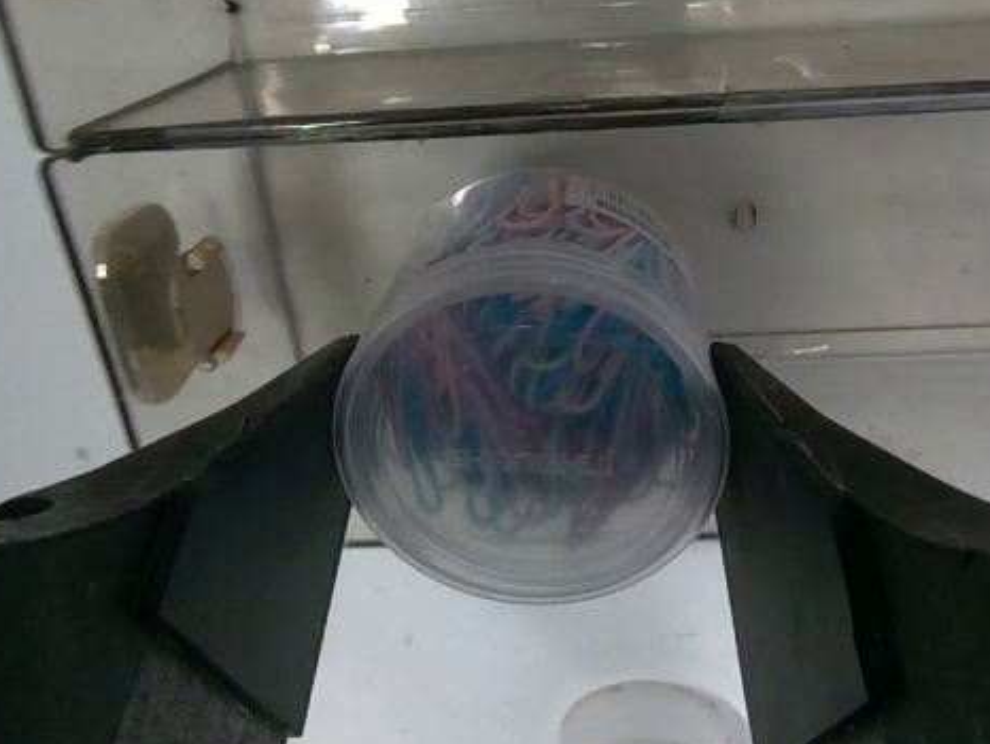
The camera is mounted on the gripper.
Which side would I find the brass latch at pixel (168, 300) on relative to my fingers, left or right? -> left
If we only count the gripper's forward direction, how far is the brass latch at pixel (168, 300) from the fingertips? -> ~1.0 centimetres
